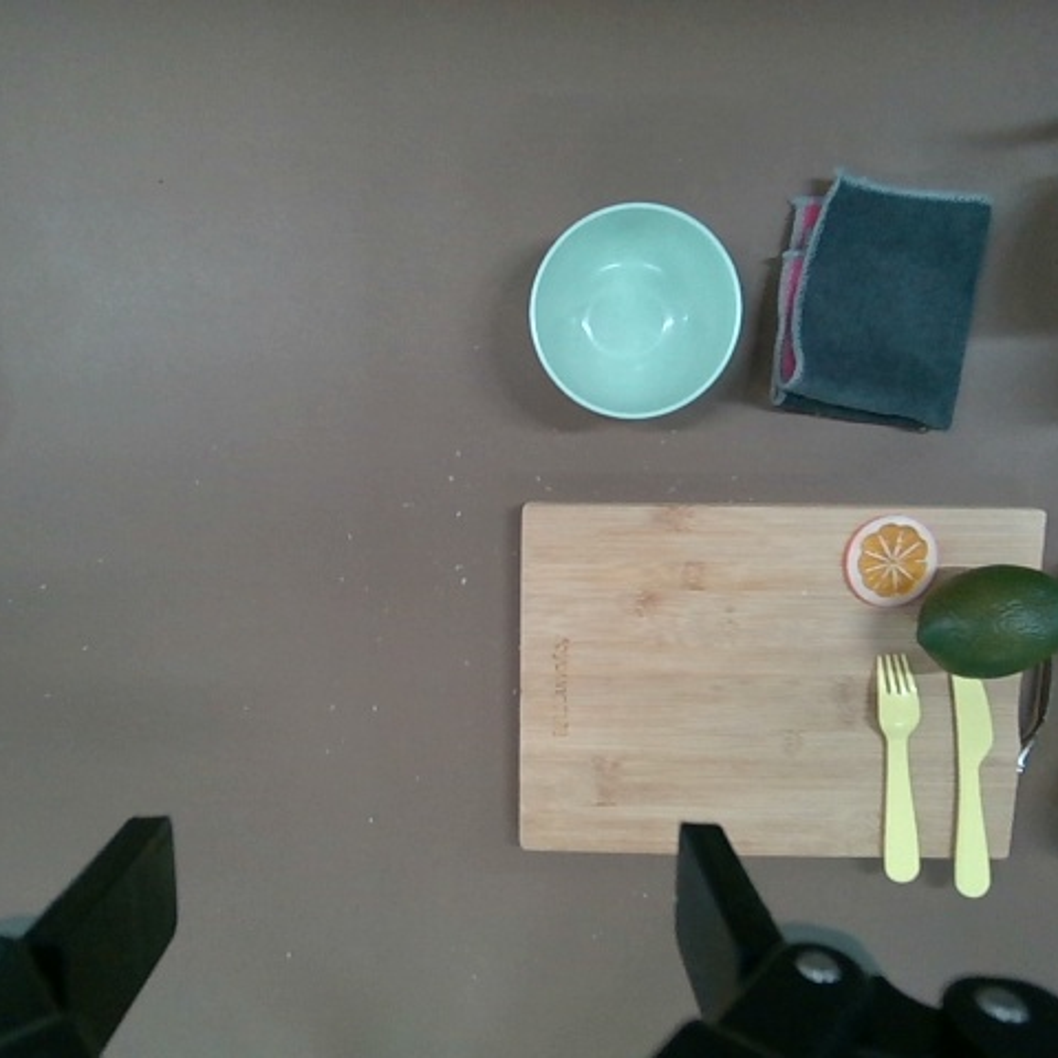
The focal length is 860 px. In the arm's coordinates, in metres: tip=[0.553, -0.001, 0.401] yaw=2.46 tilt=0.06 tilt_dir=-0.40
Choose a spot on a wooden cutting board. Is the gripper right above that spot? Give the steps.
Wooden cutting board: at (697, 640)
Spot straight below the gripper: (504, 541)
Gap right in the picture ≈ 0.126 m
Gap up in the picture ≈ -0.064 m
Picture right, in the arm's axes = (cos(yaw), sin(yaw)) = (cos(2.46), sin(2.46)) = (-0.777, 0.630)
Picture up, in the arm's axes = (-sin(yaw), cos(yaw)) = (-0.630, -0.777)
Move = gap right × picture right + gap up × picture up = 0.126 × (-0.777, 0.630) + (-0.064) × (-0.630, -0.777) = (-0.058, 0.129) m
Target = tip + move = (0.553, -0.001) + (-0.058, 0.129) = (0.495, 0.128) m
Distance to move = √((-0.058)² + 0.129²) = 0.141 m
Lined up (within 0.02 m)? 0.141 ≥ 0.02, so no
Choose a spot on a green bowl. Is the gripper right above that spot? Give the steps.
Green bowl: at (633, 303)
Spot straight below the gripper: (504, 541)
Gap right in the picture ≈ 0.082 m
Gap up in the picture ≈ 0.150 m
Picture right, in the arm's axes = (cos(yaw), sin(yaw)) = (cos(2.46), sin(2.46)) = (-0.777, 0.630)
Picture up, in the arm's axes = (-sin(yaw), cos(yaw)) = (-0.630, -0.777)
Move = gap right × picture right + gap up × picture up = 0.082 × (-0.777, 0.630) + 0.150 × (-0.630, -0.777) = (-0.158, -0.065) m
Target = tip + move = (0.553, -0.001) + (-0.158, -0.065) = (0.395, -0.066) m
Distance to move = √((-0.158)² + (-0.065)²) = 0.171 m
Lined up (within 0.02 m)? 0.171 ≥ 0.02, so no
